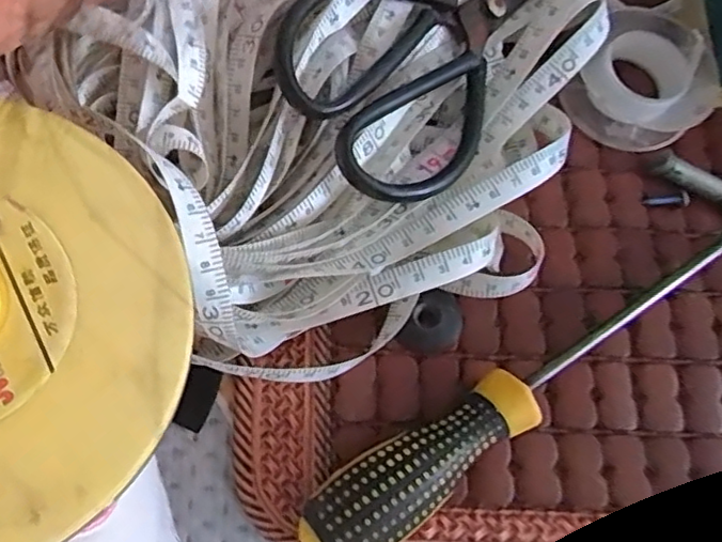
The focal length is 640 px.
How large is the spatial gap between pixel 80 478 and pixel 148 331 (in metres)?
0.05

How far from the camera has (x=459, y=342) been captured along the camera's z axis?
280mm

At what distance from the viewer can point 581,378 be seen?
286 mm

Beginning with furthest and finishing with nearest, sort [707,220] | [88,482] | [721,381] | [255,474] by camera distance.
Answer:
[707,220]
[721,381]
[255,474]
[88,482]

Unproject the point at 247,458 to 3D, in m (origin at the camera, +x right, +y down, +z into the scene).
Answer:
(-0.046, 0.075, 0.255)

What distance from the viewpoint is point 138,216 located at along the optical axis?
203mm

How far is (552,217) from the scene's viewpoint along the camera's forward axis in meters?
0.31

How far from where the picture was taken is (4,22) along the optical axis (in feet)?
0.38

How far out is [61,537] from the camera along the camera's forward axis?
0.16 m

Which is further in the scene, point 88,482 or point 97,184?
point 97,184

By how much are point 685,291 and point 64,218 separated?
253 millimetres

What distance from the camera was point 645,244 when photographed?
1.012ft

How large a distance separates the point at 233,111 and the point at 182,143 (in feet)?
0.12

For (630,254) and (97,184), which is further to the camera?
(630,254)

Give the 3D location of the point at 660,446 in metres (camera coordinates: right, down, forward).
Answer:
(0.116, 0.070, 0.281)

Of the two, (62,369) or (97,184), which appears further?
(97,184)

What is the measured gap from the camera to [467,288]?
0.28 meters

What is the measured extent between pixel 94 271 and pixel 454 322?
0.15 m

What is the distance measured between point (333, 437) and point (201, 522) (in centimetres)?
6.3

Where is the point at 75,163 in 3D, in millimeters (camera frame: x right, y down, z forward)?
(-96, -36, 203)

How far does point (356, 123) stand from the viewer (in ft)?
0.83

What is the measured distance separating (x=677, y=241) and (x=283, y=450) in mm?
196

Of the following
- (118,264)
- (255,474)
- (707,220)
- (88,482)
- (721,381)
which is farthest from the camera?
(707,220)
